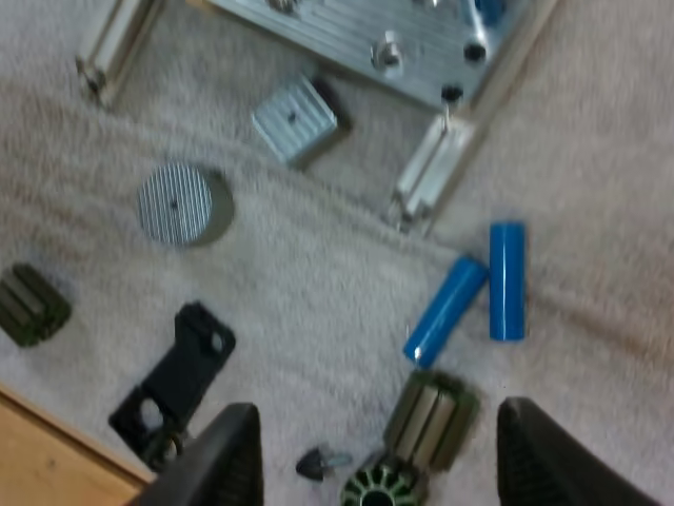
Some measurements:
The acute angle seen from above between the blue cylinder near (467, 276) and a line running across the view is 58°.
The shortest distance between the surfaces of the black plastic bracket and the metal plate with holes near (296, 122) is 10.3cm.
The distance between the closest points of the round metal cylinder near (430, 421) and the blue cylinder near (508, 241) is 3.0cm.
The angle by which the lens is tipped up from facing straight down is 17°.
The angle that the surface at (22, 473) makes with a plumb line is 89°.
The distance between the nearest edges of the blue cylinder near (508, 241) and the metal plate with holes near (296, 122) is 9.8cm.
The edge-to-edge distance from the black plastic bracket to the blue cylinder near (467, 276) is 10.6cm.
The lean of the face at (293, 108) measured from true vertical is 87°.
